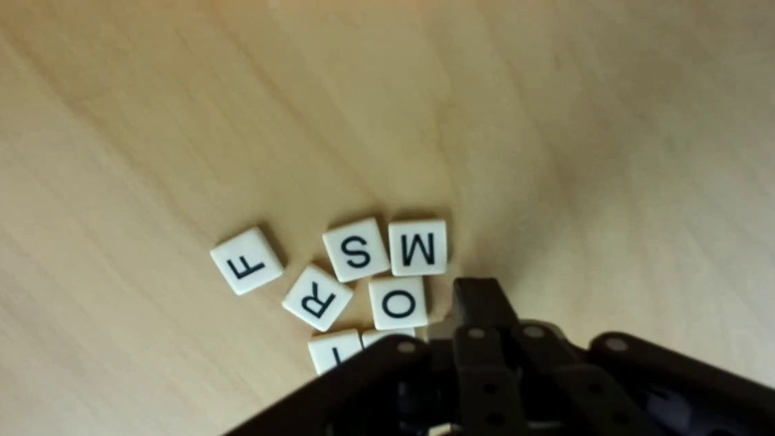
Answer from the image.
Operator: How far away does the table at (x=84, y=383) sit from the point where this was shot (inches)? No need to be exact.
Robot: The depth is 8 in.
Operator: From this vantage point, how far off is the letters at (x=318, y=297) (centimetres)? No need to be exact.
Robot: About 17 cm.
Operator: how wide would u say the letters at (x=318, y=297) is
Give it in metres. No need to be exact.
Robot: The letters at (x=318, y=297): about 0.02 m.
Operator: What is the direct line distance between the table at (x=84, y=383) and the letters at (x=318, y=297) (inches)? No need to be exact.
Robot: About 4 in, straight-line.
